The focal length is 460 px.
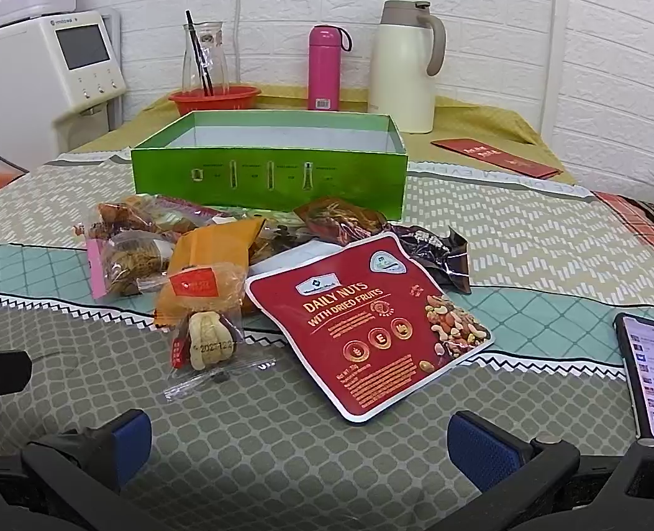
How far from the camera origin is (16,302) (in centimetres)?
31.3

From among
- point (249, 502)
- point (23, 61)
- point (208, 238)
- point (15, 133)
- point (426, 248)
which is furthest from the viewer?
point (15, 133)

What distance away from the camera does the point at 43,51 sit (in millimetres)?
718

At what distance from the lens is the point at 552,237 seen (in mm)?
454

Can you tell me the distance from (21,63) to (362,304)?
898mm

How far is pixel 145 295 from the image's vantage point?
328mm

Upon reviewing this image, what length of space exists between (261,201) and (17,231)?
0.27 meters

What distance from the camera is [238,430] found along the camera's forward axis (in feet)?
0.72

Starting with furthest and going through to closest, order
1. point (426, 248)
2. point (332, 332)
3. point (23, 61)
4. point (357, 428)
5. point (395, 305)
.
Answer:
1. point (23, 61)
2. point (426, 248)
3. point (395, 305)
4. point (332, 332)
5. point (357, 428)

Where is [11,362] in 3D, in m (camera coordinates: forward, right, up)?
(0.157, -0.130, -0.038)

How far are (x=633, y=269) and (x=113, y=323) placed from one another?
18.51 inches

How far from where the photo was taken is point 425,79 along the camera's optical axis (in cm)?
80.3

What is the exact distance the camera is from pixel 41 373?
23.7 cm

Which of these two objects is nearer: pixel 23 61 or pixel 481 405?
pixel 481 405

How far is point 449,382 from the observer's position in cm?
25.9

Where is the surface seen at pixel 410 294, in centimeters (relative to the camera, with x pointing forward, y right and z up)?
(30.2, 5.5, -1.9)

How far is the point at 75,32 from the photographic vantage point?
0.79m

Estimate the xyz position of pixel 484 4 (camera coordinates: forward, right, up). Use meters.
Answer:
(0.808, 0.328, 0.541)

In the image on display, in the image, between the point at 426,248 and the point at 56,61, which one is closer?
the point at 426,248

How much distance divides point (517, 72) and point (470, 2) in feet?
0.58

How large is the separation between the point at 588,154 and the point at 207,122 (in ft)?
2.67

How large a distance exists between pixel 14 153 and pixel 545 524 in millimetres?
1097
